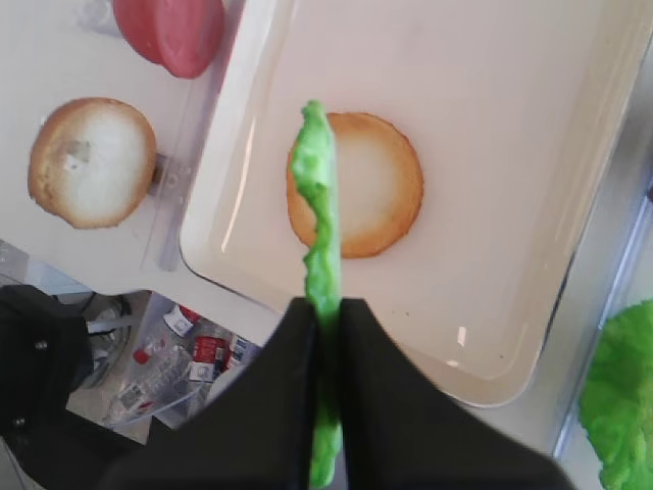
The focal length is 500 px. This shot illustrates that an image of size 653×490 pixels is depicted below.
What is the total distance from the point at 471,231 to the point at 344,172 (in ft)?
0.293

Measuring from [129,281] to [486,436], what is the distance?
405 millimetres

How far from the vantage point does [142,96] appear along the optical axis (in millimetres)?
415

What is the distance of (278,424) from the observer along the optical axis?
0.067m

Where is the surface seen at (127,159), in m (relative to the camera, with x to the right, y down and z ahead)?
(-0.150, -0.051, 0.370)

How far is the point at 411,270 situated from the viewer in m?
0.322

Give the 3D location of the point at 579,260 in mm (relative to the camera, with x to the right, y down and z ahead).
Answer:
(141, 18, 285)

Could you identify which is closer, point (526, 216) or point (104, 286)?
point (526, 216)

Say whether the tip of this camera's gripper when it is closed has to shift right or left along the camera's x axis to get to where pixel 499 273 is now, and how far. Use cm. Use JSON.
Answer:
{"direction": "right", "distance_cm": 10.3}

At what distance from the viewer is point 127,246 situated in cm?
42.1

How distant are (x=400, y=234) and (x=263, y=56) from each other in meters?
0.168

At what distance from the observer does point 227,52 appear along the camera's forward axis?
13.97 inches

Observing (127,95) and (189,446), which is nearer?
(189,446)

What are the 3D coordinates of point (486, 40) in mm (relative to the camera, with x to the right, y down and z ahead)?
(96, -115, 307)

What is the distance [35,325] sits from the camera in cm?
44.2

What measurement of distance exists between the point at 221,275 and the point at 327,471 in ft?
0.858

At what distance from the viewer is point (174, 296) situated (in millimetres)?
402

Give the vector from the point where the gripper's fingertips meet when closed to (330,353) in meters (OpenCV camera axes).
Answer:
(0.001, 0.004, -0.007)

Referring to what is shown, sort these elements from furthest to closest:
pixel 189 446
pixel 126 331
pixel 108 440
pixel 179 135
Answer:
pixel 126 331, pixel 108 440, pixel 179 135, pixel 189 446

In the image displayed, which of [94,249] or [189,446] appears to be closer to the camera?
[189,446]

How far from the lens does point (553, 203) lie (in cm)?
29.0

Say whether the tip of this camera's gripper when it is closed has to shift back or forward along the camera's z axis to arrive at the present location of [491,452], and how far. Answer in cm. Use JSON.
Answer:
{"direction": "back", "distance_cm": 6.4}

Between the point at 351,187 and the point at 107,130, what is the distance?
0.575ft

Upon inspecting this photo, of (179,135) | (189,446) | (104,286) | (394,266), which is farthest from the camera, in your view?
(104,286)

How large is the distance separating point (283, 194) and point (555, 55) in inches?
7.62

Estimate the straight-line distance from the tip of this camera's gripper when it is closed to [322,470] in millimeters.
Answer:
32

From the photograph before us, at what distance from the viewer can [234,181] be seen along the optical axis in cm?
37.6
